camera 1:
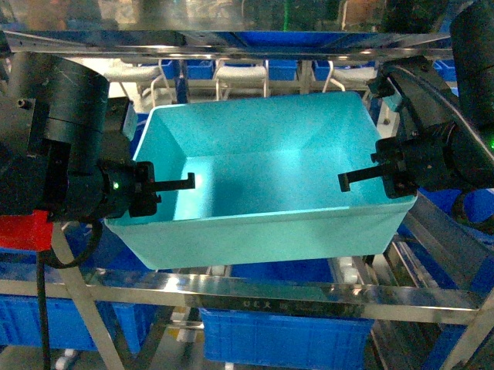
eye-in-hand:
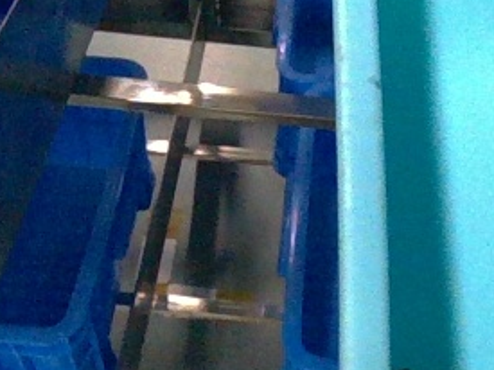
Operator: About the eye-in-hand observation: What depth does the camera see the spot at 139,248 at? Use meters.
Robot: Approximately 0.797 m.
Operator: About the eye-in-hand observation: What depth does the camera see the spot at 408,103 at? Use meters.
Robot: Approximately 0.164 m.
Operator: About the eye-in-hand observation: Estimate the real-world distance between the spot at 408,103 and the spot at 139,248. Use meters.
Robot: Approximately 0.657 m.
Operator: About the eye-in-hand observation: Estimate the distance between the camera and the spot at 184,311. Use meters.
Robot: Approximately 0.802 m.
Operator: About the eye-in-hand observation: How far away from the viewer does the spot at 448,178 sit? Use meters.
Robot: Approximately 0.158 m.
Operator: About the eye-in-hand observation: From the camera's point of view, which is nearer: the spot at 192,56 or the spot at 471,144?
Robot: The spot at 471,144.
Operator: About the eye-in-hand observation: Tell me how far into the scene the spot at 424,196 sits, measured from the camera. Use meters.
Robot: Approximately 0.156 m.
